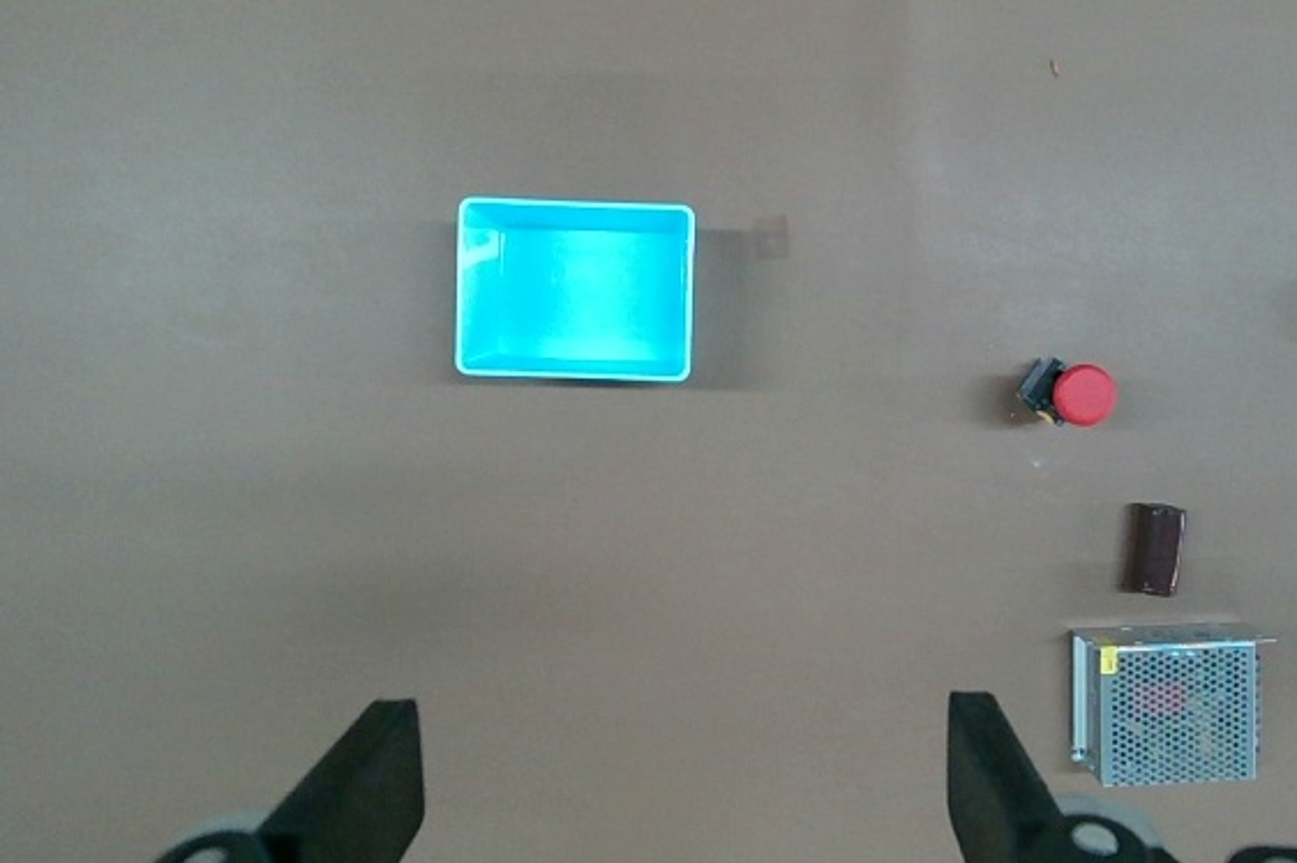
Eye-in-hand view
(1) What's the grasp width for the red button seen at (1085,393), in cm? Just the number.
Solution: 3.9
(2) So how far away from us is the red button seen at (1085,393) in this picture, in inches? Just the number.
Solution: 21.8
